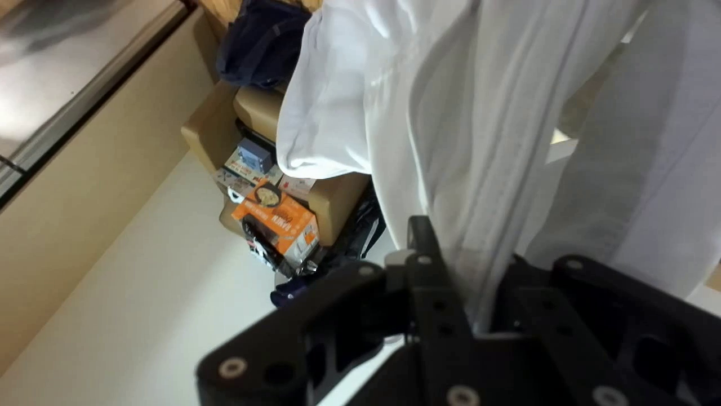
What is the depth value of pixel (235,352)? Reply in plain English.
Looking through the camera, pixel (235,352) is about 89 millimetres away.
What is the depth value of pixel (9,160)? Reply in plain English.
Looking through the camera, pixel (9,160) is about 1483 millimetres away.
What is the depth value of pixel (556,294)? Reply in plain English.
Looking through the camera, pixel (556,294) is about 102 millimetres away.
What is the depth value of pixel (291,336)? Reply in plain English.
Looking through the camera, pixel (291,336) is about 94 millimetres away.
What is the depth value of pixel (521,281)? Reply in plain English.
Looking through the camera, pixel (521,281) is about 118 millimetres away.
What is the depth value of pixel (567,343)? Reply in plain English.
Looking through the camera, pixel (567,343) is about 84 millimetres away.
